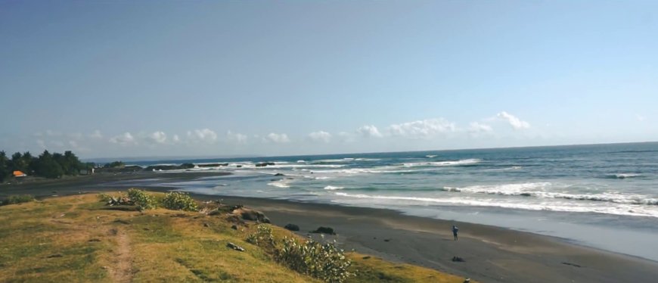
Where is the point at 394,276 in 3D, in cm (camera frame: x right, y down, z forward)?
(229, 472, 1452)

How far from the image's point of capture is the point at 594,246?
21.6 metres

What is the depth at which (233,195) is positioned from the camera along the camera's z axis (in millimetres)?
49656

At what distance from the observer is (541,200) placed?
1512 inches

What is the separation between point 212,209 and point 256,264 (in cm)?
1348

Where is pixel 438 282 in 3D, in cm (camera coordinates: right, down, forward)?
(366, 473, 1391)

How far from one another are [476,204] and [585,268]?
20.1m

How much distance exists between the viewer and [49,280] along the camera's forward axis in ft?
35.6

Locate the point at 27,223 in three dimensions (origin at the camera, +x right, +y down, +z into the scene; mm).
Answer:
(-13248, 3607, 18250)

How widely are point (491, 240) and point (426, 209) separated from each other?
41.2 ft

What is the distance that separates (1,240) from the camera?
1522cm

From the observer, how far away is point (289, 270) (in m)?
13.6

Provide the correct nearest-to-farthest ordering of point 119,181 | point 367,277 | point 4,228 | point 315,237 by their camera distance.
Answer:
point 367,277 → point 4,228 → point 315,237 → point 119,181

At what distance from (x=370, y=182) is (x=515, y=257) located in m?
44.5

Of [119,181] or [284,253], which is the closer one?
[284,253]

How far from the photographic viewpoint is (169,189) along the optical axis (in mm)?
58844

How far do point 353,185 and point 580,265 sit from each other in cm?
4342

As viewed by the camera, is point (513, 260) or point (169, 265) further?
point (513, 260)

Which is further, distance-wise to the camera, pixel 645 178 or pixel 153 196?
pixel 645 178

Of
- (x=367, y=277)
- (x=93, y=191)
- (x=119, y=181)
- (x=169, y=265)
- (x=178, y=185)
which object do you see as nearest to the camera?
(x=169, y=265)

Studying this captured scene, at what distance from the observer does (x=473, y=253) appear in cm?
2084

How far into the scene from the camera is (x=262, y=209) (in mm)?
37406

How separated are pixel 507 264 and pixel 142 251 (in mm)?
15279
